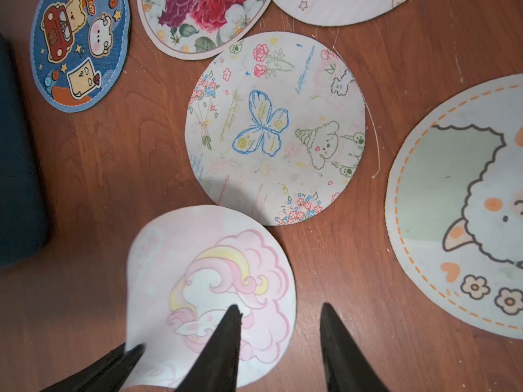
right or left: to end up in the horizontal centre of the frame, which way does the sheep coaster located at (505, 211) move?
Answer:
Left
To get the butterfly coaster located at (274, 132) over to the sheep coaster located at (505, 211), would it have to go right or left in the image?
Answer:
Right
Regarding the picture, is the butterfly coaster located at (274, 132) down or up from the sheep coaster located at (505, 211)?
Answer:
Up
